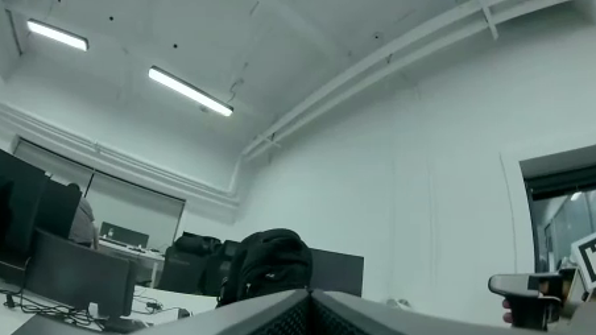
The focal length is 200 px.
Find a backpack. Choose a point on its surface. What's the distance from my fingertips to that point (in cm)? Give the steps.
Where the fingertips would meet: at (316, 286), depth: about 11.0 cm
Backpack: at (268, 260), depth: about 64.1 cm
Forward = object depth - fingertip depth = 64.1 - 11.0 = 53.1 cm
Right of the fingertips: about -12.4 cm
Down from the fingertips: about 16.7 cm
Total distance = sqrt(forward^2 + right^2 + down^2) = sqrt(53.1^2 + (-12.4)^2 + 16.7^2) = 57.0 cm
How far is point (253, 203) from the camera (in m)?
3.317
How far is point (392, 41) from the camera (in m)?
1.297
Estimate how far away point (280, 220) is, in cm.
251.6
